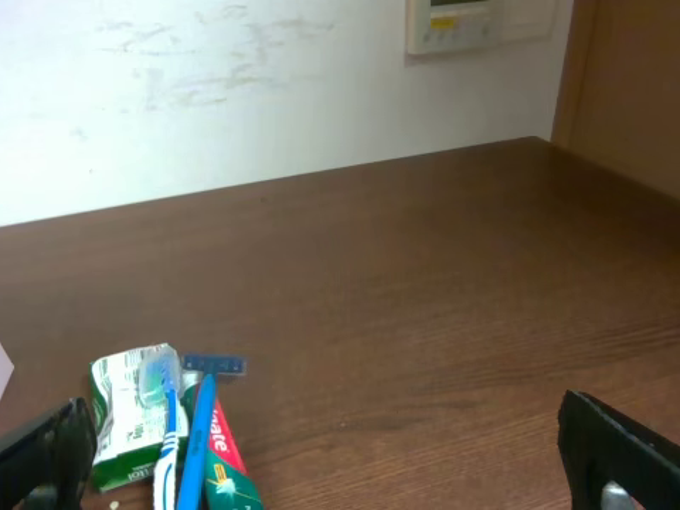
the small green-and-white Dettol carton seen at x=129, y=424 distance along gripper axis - 129 millimeters
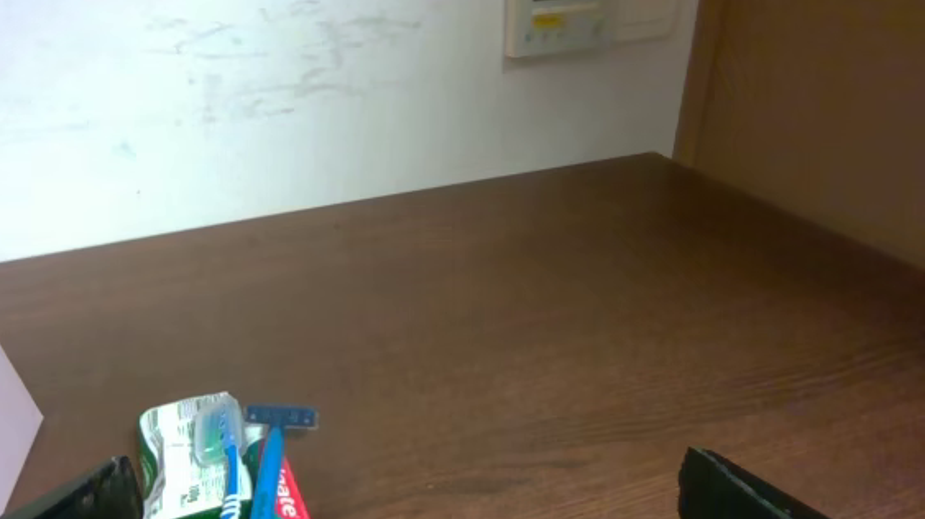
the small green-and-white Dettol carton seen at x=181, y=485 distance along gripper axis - 129 millimeters
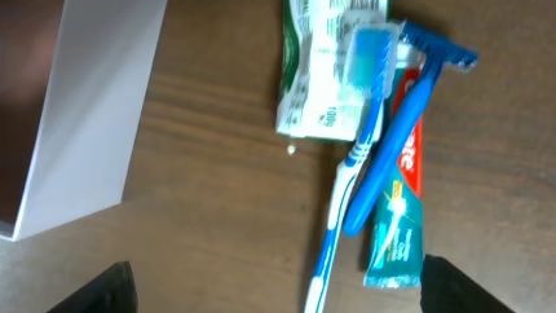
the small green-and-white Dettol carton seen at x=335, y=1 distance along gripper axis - 156 millimeters
